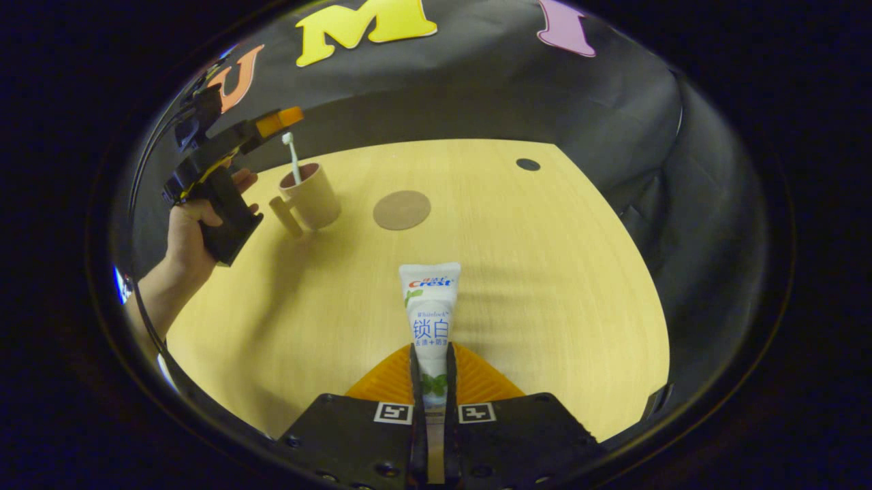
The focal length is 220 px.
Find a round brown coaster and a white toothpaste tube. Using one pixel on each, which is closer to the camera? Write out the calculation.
Round brown coaster: at (400, 209), depth ≈ 33.9 cm
White toothpaste tube: at (428, 281), depth ≈ 16.9 cm
Depths: 16.9 < 33.9
Answer: white toothpaste tube
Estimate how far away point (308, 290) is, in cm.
25.8
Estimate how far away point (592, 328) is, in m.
0.200
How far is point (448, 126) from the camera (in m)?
0.477
